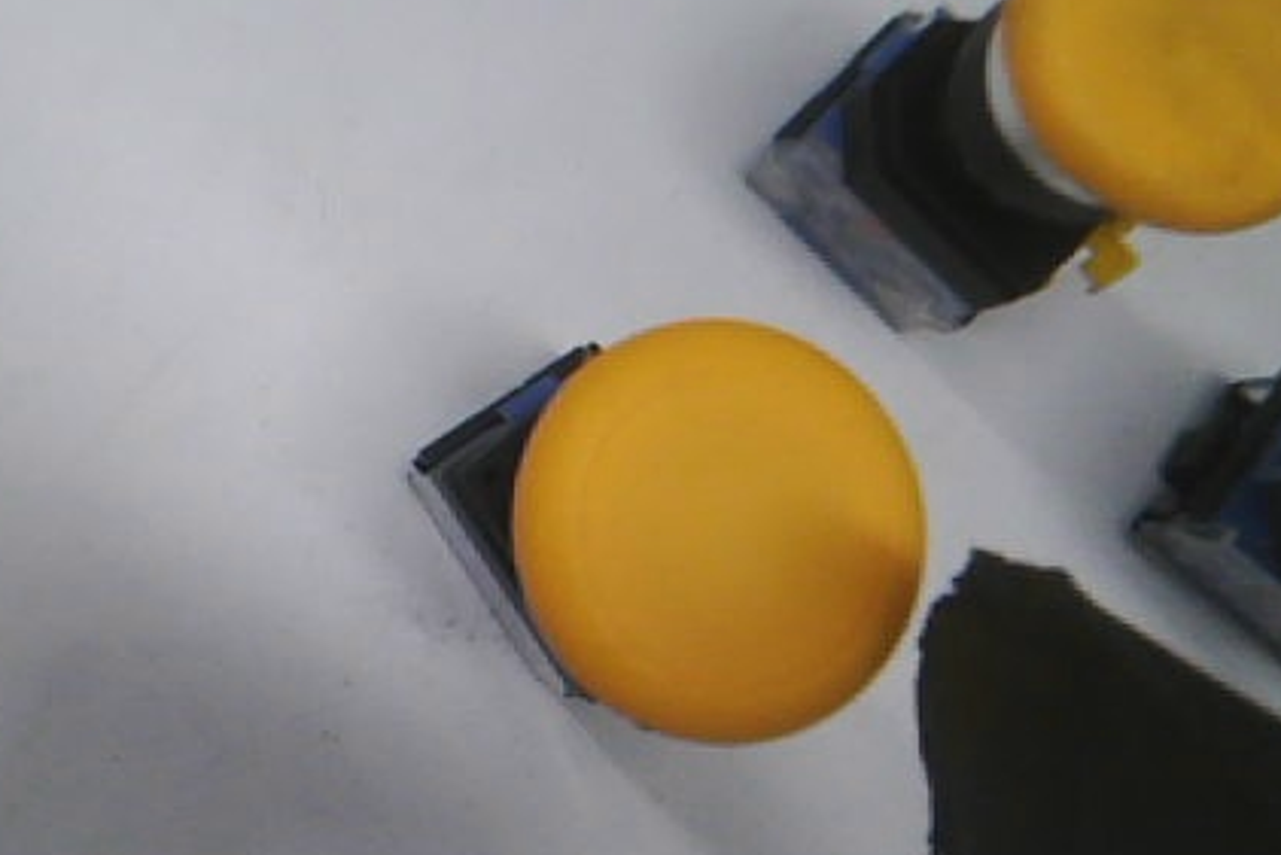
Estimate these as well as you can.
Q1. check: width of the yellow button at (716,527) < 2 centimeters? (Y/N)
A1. N

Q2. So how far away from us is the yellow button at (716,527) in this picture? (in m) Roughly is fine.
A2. roughly 0.14 meters

